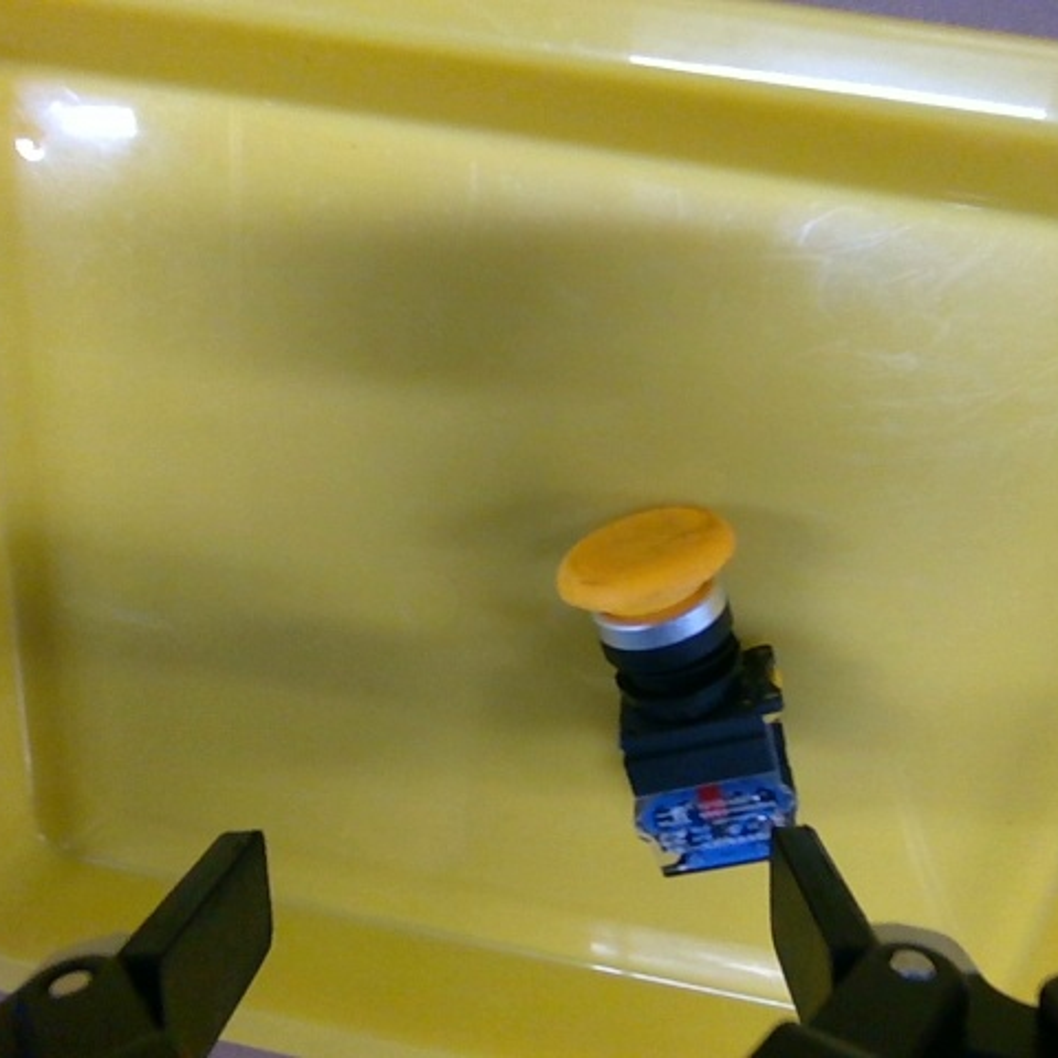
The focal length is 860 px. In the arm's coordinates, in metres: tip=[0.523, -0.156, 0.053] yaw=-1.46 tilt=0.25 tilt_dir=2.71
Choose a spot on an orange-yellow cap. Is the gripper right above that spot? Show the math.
Orange-yellow cap: at (646, 563)
Spot straight below the gripper: (559, 696)
Gap right in the picture ≈ 0.022 m
Gap up in the picture ≈ 0.048 m
Picture right, in the arm's axes = (cos(yaw), sin(yaw)) = (cos(-1.46), sin(-1.46)) = (0.111, -0.994)
Picture up, in the arm's axes = (-sin(yaw), cos(yaw)) = (0.994, 0.111)
Move = gap right × picture right + gap up × picture up = 0.022 × (0.111, -0.994) + 0.048 × (0.994, 0.111) = (0.050, -0.017) m
New position = tip + move = (0.523, -0.156) + (0.050, -0.017) = (0.573, -0.173) m
Length of the move = √(0.050² + (-0.017)²) = 0.053 m
Lined up (within 0.02 m)? 0.053 ≥ 0.02, so no
